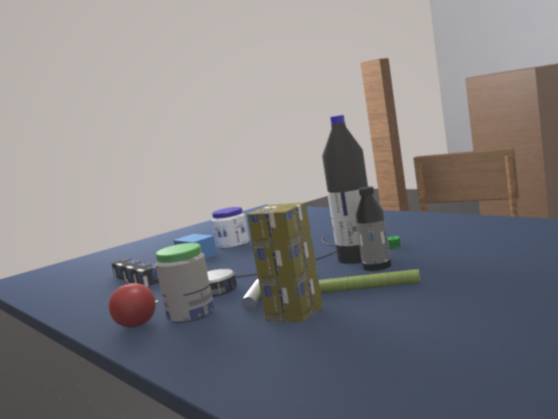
From this vantage point, how far off is the jar seen at 184,283, in millimetres? Tell me briefly.
Somewhere near 1134 millimetres.
Please verify whether the lens is less than 2400 millimetres from the bottle seen at 372,232. (Y/N)
Y
Tell me the distance between the camera and the spot at 42,281. [millimetres] Tell me briefly.
Approximately 1690 millimetres.
How far apart are the bottle seen at 372,232 and the jar seen at 184,283 in real space, point to point, in millimetres? Tell me briefly.
Approximately 380 millimetres.
i need the depth for the box seen at 285,262
[millimetres] Tell me briefly.
Looks like 1038 millimetres.
At what distance from the camera does the spot at 432,307 appear, in millimetres? Tell me briefly.
About 1011 millimetres from the camera.
Depth estimate for the spot at 212,248, please. [millimetres] Tell me briefly.
Approximately 1648 millimetres.
